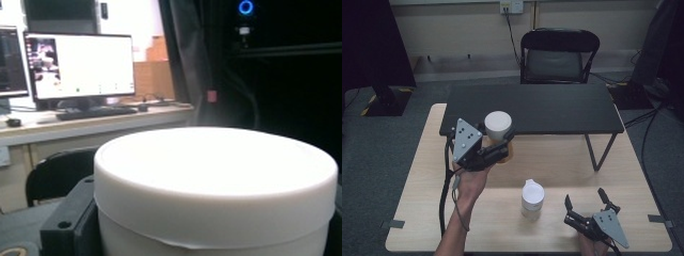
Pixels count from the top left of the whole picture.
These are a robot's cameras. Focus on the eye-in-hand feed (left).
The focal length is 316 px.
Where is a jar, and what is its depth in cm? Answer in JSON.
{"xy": [214, 230], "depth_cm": 5.7}
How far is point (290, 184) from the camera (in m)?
0.061
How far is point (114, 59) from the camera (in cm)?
184.6
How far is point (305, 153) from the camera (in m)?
0.080
